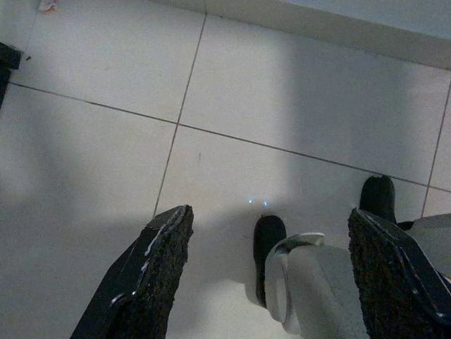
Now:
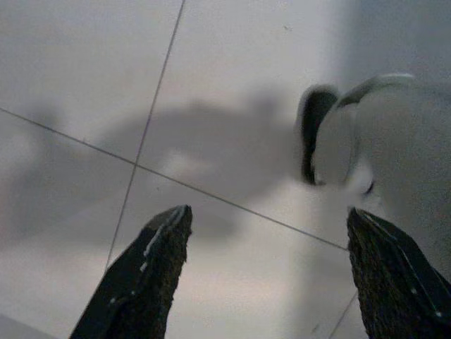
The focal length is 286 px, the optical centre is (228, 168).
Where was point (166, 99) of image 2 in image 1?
hidden
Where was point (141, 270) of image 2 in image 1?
on the gripper
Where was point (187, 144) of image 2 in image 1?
out of view
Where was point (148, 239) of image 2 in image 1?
on the gripper
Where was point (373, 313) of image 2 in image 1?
on the gripper
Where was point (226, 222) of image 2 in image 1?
out of view
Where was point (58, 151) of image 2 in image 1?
out of view
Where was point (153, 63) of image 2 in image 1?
hidden
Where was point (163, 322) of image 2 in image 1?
on the gripper
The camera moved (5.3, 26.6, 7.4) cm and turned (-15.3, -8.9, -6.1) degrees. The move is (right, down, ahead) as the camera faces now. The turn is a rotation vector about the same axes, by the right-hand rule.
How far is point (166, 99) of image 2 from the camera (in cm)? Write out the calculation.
Match in image 1: hidden, so can't triangulate
Depth ≈ 59.9 cm
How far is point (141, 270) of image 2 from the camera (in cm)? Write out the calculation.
Match in image 1: it moves with the camera, so can't triangulate
Depth ≈ 7.4 cm
